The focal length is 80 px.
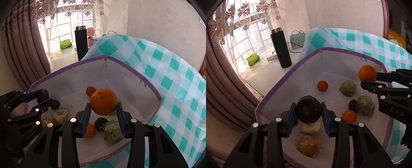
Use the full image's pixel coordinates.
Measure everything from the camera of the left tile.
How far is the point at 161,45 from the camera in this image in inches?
22.58

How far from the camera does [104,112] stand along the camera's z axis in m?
0.106

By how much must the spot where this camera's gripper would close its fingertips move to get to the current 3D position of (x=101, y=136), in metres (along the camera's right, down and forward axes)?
(-0.008, 0.110, 0.069)

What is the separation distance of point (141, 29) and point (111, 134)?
3.265 feet

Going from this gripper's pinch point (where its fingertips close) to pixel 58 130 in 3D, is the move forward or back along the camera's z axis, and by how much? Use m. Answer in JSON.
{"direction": "back", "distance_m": 0.065}

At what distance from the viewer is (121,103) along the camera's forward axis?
0.270m

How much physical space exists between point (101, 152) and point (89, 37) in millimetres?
762

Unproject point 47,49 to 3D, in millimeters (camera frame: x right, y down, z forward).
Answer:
(-598, -387, 617)

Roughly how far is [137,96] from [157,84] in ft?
0.657

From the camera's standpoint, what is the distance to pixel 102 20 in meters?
0.752

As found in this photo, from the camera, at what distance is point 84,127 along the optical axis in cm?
7.6

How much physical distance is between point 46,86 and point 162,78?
1.698 feet

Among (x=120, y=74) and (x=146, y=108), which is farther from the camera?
(x=120, y=74)

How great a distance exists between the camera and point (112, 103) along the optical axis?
0.106 m

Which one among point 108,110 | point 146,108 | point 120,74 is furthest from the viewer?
point 120,74

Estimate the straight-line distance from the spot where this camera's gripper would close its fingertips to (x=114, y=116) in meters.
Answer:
0.134

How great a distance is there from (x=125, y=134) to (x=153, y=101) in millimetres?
157

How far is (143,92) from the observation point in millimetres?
210

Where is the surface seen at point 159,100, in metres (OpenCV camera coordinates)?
(0.132, 0.035, 0.150)

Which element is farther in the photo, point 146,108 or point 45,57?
point 45,57

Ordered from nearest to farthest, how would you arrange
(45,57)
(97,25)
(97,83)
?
1. (97,83)
2. (45,57)
3. (97,25)

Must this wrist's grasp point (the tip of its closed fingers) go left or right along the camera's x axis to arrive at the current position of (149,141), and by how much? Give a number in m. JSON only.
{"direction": "right", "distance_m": 0.048}

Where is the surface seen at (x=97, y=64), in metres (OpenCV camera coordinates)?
(-0.025, -0.079, 0.290)

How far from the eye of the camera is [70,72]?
10.15 inches

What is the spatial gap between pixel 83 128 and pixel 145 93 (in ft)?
0.635

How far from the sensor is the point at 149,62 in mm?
373

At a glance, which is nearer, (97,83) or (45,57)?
(97,83)
